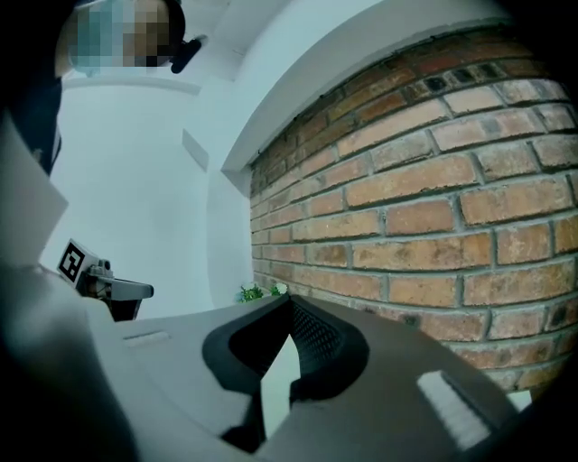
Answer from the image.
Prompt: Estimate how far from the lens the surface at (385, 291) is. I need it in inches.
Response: Looks like 7.7 inches.

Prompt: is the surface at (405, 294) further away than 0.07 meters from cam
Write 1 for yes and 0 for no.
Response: 1

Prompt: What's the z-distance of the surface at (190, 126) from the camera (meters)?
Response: Close to 0.489 meters.

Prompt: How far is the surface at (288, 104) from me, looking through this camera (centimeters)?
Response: Roughly 29.3 centimeters.

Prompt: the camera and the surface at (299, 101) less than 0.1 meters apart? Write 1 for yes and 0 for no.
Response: 0

